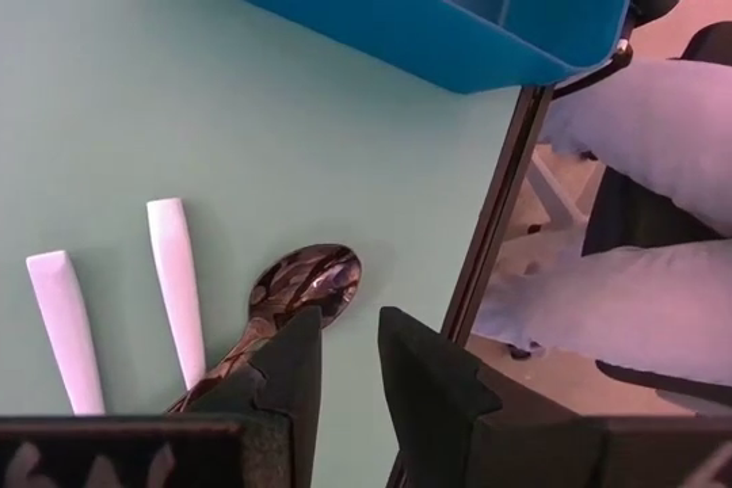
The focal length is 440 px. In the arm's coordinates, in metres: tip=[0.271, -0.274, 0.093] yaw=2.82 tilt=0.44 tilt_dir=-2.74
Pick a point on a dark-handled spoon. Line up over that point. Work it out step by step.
Dark-handled spoon: at (296, 288)
Spot straight below the gripper: (270, 280)
Error right in the picture: about 0.011 m
Error up in the picture: about -0.004 m
Picture right, in the arm's axes = (cos(yaw), sin(yaw)) = (cos(2.82), sin(2.82)) = (-0.949, 0.316)
Picture up, in the arm's axes = (-sin(yaw), cos(yaw)) = (-0.316, -0.949)
Move = error right * picture right + error up * picture up = 0.011 * (-0.949, 0.316) + (-0.004) * (-0.316, -0.949) = (-0.009, 0.007) m
Goal = tip + move = (0.271, -0.274) + (-0.009, 0.007) = (0.262, -0.267) m
Distance to move = sqrt((-0.009)^2 + 0.007^2) = 0.011 m
Lined up to begin with (within 0.02 m)? 0.011 < 0.02, so yes
